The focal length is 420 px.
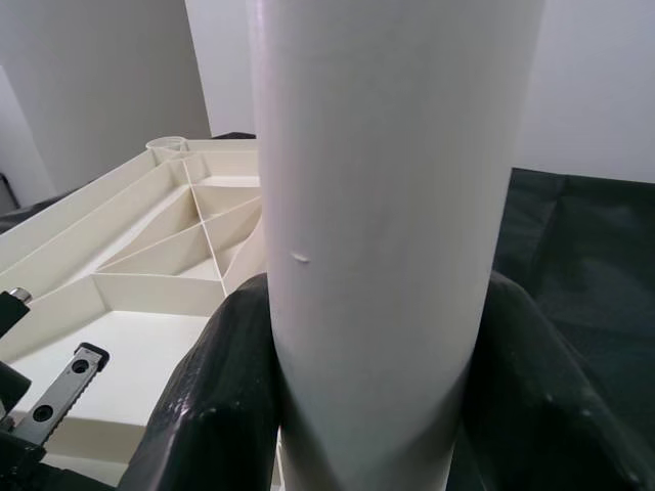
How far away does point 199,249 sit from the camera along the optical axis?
34.7 cm

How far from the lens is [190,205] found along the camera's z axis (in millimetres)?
423

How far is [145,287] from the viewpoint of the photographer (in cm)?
28.7

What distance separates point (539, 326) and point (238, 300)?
47 mm

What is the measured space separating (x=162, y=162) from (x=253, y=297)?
0.52 meters

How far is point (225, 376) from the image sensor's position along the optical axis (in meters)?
0.06

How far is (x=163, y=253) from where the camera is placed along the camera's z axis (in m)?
0.32

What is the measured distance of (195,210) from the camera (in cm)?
42.5

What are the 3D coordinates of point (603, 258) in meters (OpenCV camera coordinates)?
(0.233, 0.016, 0.351)

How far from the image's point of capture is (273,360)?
6.5 cm

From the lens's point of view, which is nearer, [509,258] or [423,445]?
[423,445]

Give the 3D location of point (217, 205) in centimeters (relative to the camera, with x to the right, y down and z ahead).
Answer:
(-11.3, -3.5, 42.2)

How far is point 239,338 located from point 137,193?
1.395ft

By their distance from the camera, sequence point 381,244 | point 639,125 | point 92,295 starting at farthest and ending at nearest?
point 639,125
point 92,295
point 381,244

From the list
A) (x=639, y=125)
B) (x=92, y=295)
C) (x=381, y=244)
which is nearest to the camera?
(x=381, y=244)

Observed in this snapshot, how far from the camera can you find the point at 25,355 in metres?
0.26

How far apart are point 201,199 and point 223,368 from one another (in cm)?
39.3

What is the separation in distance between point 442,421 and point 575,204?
44.7cm

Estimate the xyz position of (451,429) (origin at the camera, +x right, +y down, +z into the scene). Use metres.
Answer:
(0.021, 0.032, 0.070)

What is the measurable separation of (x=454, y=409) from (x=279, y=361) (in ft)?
0.10

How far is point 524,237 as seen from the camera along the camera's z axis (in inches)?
14.99

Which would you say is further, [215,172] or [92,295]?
[215,172]

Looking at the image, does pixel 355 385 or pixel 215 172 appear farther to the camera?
pixel 215 172
